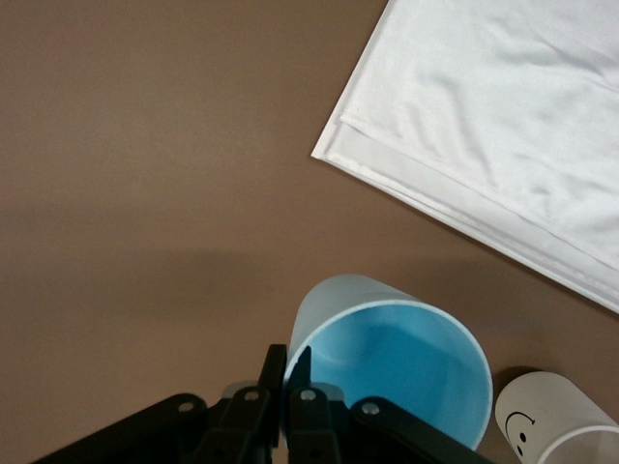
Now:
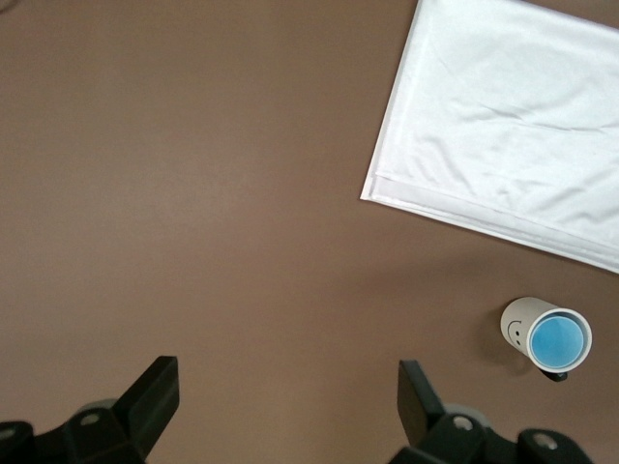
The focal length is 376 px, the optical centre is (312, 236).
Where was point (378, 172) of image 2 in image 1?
[345, 117]
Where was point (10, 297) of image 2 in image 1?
out of view
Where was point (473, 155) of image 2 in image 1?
[507, 120]
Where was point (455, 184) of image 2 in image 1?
[466, 162]
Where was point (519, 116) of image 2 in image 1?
[600, 69]
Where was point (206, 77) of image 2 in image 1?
out of view
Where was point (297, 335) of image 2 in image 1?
[179, 345]
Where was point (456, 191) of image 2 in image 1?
[465, 174]
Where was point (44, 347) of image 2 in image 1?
out of view
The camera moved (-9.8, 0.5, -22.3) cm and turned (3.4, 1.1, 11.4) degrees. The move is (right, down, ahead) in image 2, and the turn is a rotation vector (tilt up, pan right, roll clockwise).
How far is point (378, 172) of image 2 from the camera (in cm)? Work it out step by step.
In image 1: (345, 117)
Lens distortion: small
With the camera's turn undone = (345, 117) rotated by (-3.4, -1.1, -11.4) degrees = (316, 138)
Disparity in x = 316 - 378 = -62 px
Pixels from centre = 316 - 312 = 4 px
Depth = (focal length · move right - pixels from centre · move ahead) / disparity = (376 · (-9.8) - 4 · (-22.3)) / (-62) = (-3684.8 - (-89.2)) / (-62) = -3595.6 / (-62) = 58.0 cm
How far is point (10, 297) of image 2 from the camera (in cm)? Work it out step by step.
In image 1: out of view, so can't triangulate
Estimated depth ≈ 60.5 cm
